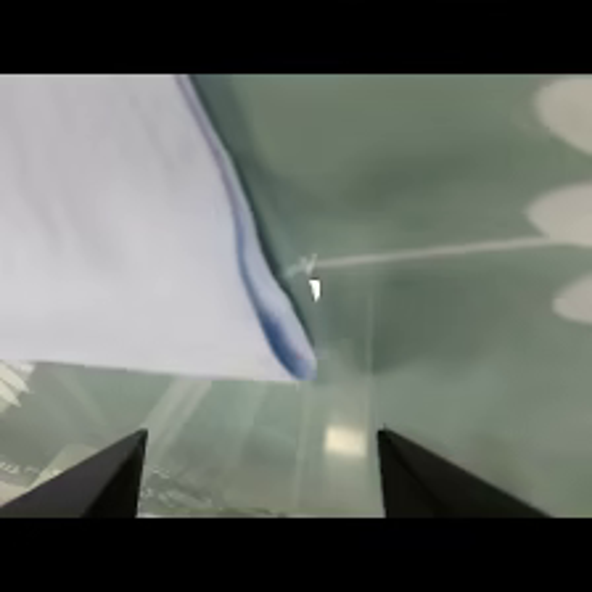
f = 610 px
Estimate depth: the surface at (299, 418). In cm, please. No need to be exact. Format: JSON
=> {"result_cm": 23}
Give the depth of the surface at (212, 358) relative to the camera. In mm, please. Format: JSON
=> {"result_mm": 226}
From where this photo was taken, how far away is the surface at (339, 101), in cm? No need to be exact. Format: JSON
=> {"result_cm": 14}
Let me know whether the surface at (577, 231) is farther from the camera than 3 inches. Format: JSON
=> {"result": true}
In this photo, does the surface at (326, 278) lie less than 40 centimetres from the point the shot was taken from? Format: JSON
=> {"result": true}
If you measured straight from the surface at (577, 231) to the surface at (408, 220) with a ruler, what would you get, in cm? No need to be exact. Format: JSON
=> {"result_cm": 4}
